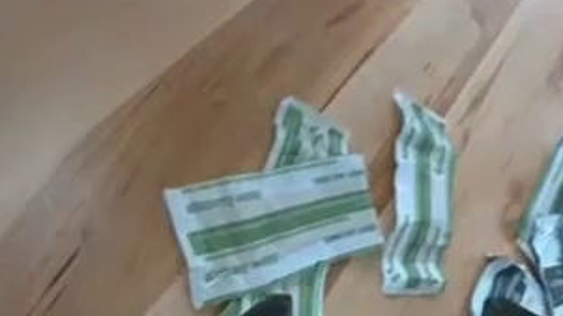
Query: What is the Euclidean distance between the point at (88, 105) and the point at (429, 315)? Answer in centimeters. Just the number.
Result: 14.6
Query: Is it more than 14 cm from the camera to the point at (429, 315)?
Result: Yes.
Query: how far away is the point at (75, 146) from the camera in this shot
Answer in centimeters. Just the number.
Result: 15.6
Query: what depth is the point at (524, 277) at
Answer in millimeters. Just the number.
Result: 274
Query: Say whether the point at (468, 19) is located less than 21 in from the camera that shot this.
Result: Yes.
